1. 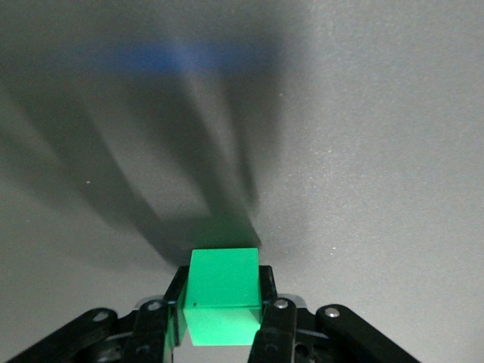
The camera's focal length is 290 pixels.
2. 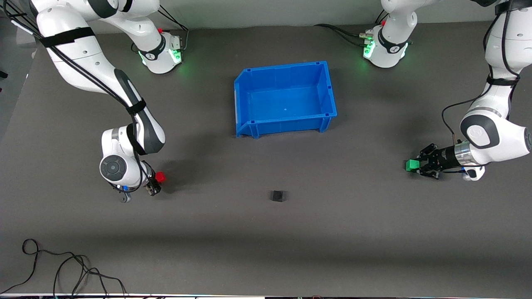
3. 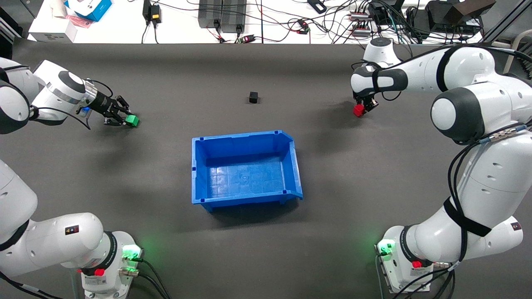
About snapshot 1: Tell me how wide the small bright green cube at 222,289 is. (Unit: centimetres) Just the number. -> 3.6
